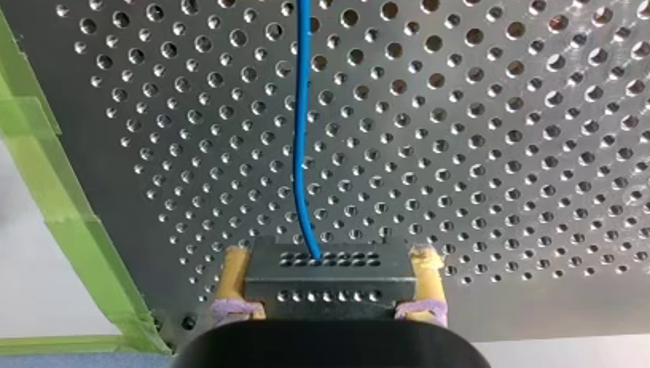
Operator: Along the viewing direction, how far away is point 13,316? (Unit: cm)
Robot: 39.6cm
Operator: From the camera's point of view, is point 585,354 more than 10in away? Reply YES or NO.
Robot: YES
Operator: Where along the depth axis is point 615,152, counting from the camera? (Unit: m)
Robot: 0.271m
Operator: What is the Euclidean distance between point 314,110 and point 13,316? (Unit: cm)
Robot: 31.8cm
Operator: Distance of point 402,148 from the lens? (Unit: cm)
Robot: 28.8cm
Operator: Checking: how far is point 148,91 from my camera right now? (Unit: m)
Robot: 0.281m
